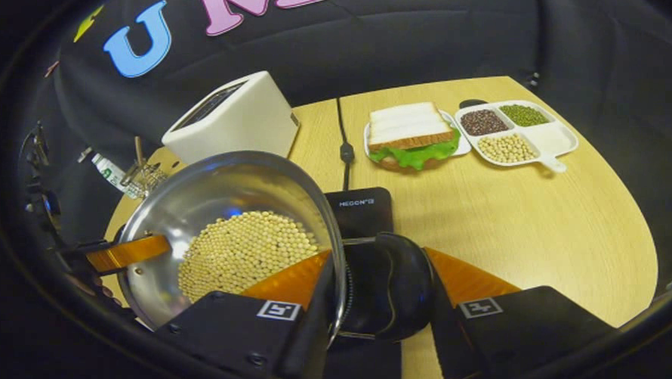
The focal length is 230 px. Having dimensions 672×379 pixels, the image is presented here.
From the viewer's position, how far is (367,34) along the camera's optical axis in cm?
41.8

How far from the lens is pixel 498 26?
0.308 metres

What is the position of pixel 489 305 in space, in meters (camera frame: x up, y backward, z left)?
(-0.051, -0.057, -0.053)

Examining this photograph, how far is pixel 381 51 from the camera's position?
457mm

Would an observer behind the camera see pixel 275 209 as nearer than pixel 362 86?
Yes

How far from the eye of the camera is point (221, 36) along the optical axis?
16.29 inches

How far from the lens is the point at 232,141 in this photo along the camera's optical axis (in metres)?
0.251

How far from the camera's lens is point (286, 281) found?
0.104 meters

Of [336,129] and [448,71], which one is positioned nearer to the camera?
[336,129]

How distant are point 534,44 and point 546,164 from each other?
0.569 m

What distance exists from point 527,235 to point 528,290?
5.11 inches

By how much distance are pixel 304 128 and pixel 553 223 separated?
0.406 m

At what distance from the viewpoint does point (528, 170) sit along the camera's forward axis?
18.4 centimetres

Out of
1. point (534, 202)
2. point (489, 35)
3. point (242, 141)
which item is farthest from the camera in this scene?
point (489, 35)

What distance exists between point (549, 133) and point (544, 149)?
1.72 inches

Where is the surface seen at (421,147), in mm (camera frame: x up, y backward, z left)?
(52, -236, -93)

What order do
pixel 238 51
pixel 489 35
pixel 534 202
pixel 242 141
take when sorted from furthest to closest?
pixel 238 51 → pixel 489 35 → pixel 242 141 → pixel 534 202

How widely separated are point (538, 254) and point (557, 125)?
0.223 metres

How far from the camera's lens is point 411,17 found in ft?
1.172

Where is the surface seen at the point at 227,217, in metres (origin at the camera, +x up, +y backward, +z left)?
(-0.038, -0.242, 0.129)

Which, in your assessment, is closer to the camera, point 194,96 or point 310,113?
point 310,113

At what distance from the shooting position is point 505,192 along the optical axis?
181 millimetres

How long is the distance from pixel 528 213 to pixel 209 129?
35.5 centimetres
